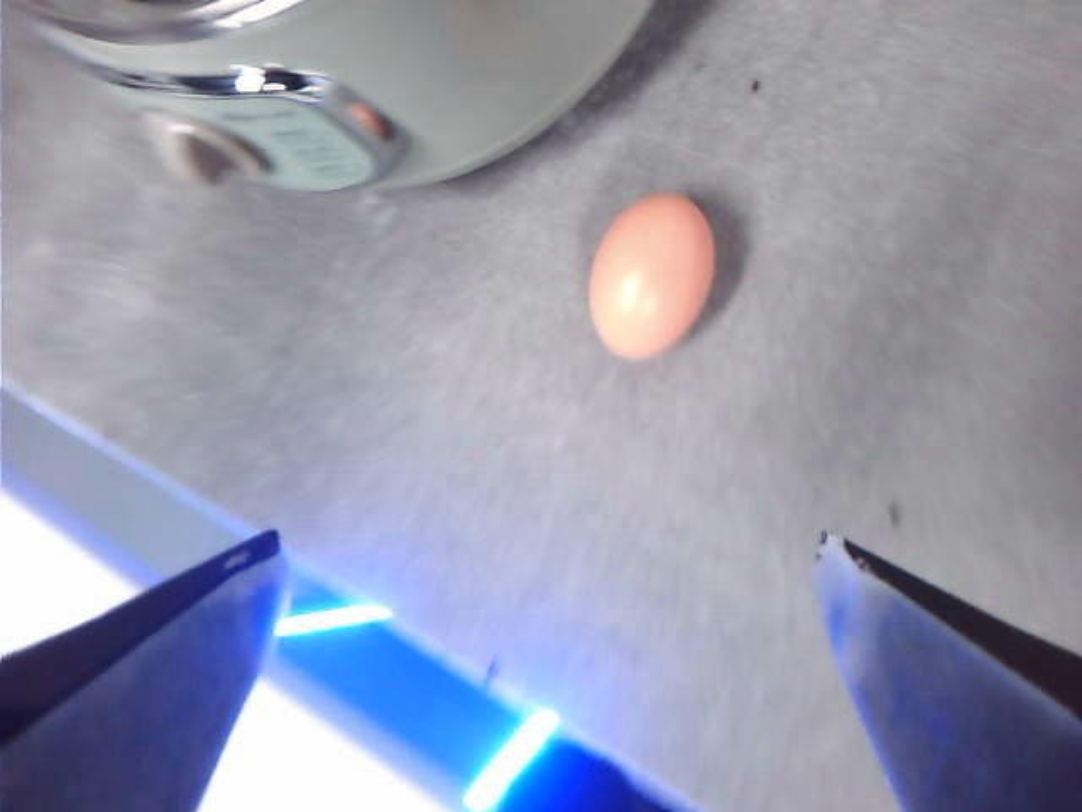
The physical width of the egg at 651,274 comes out to 4.4 centimetres.
The scene depth at the egg at 651,274 is 26.4 centimetres.
